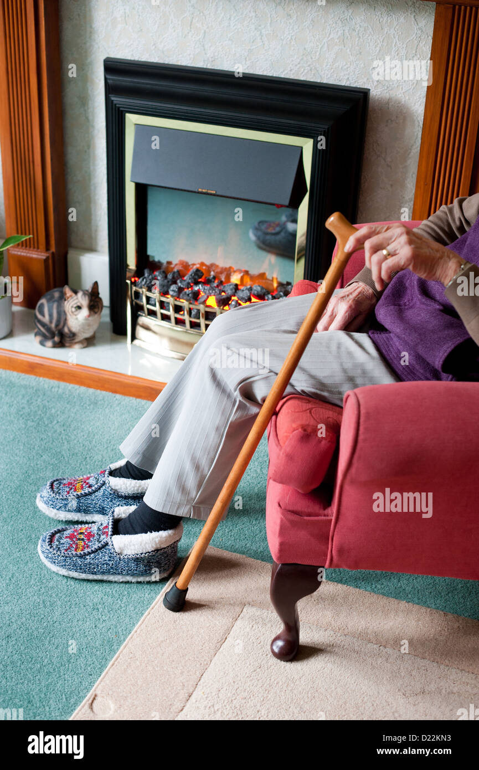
Q: Who's closer to the camera, the black sock seen at <146, 521> or the armchair cushion seen at <303, 441>?
A: The armchair cushion is nearer.
Q: How far does the blue knitted slipper seen at <111, 552> extend at its longest?
A: It measures roughly 0.26 m.
Q: Tell me the distance from the camera to the blue knitted slipper seen at <111, 552>.
A: Its depth is about 1.97 m.
